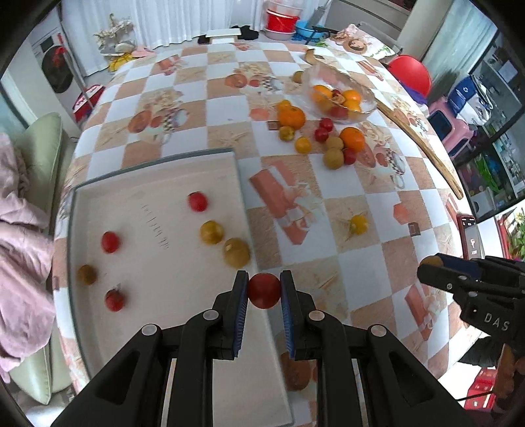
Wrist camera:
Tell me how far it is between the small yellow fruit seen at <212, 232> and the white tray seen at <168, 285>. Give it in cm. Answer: My estimate is 7.1 cm.
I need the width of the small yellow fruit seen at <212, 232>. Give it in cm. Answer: 2.3 cm
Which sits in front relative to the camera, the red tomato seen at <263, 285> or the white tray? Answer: The red tomato is nearer the lens.
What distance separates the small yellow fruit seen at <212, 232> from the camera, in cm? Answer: I'd say 18.5 cm.
